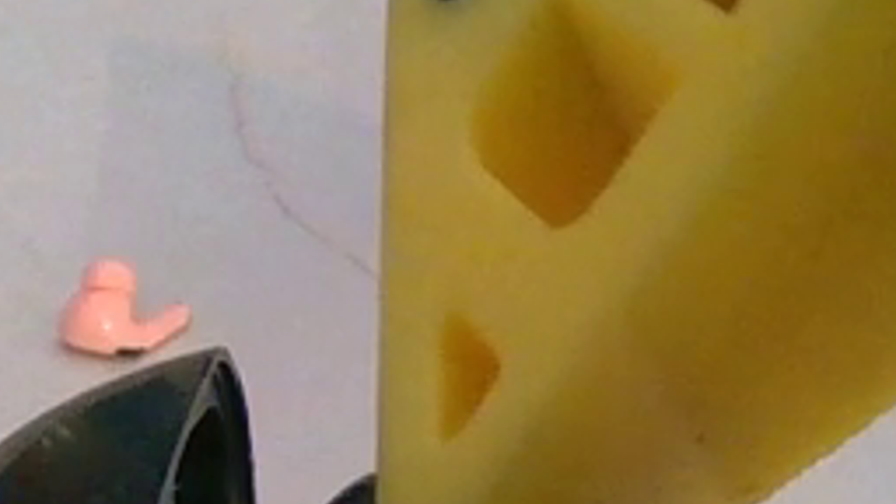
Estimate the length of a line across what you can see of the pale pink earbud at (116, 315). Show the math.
True size ≈ 2.5 cm
Edges: (75, 295), (169, 342)
Size in pixels = sqrt((169 - 75)^2 + (342 - 295)^2) = 105 px
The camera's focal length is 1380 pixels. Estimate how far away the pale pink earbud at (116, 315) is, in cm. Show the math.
Distance = focal length * true size / size in pixels = 1380 * 2.5 / 105 = 32.9 cm
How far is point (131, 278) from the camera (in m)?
0.313
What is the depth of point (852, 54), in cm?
6.6
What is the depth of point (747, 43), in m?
0.066
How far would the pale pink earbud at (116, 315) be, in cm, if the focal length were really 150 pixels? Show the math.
Distance = focal length * true size / size in pixels = 150 * 2.5 / 105 = 3.6 cm
